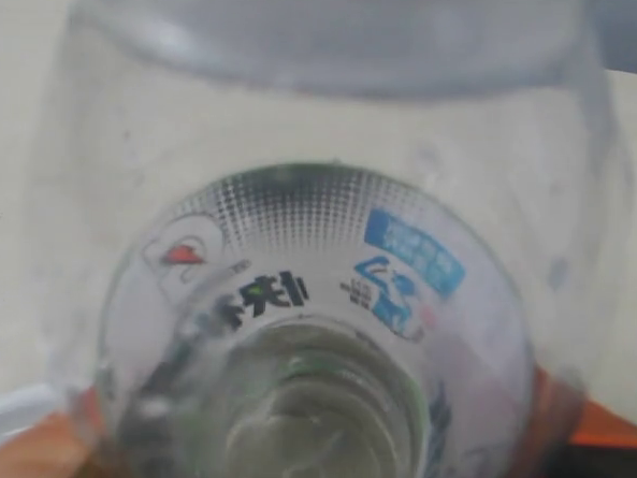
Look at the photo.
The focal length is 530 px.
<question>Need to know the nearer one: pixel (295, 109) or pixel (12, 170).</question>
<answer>pixel (12, 170)</answer>
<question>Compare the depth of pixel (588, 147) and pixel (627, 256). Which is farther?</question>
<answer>pixel (588, 147)</answer>
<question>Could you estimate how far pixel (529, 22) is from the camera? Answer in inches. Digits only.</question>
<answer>14.1</answer>
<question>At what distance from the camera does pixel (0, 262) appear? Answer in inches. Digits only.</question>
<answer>9.2</answer>
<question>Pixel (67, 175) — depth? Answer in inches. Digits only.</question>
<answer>10.3</answer>
